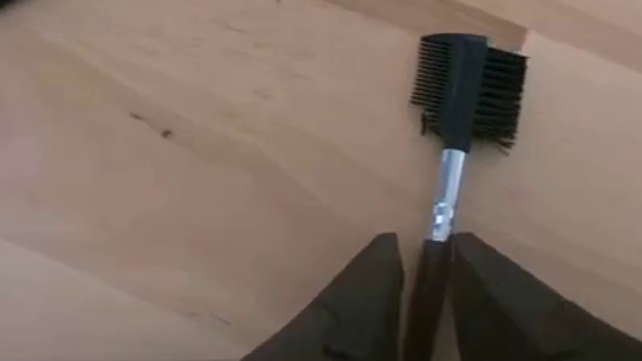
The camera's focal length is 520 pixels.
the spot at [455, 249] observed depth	97 mm
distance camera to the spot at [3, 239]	111 mm
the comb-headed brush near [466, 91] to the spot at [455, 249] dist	34 mm
